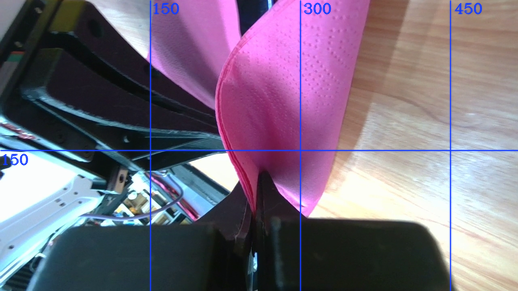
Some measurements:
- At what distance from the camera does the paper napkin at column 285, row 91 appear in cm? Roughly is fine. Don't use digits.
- eleven centimetres
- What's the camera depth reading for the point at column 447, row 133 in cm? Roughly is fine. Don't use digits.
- nine centimetres
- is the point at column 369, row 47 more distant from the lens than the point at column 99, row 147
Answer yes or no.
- no
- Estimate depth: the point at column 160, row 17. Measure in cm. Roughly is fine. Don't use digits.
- fifteen centimetres
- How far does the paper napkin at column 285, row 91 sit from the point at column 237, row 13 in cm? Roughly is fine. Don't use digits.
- four centimetres
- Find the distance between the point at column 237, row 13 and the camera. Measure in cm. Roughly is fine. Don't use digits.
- eleven centimetres
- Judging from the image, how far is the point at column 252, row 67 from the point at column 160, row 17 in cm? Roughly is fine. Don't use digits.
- nine centimetres
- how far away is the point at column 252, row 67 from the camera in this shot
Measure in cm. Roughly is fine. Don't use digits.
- ten centimetres
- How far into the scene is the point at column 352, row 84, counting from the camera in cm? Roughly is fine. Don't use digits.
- ten centimetres
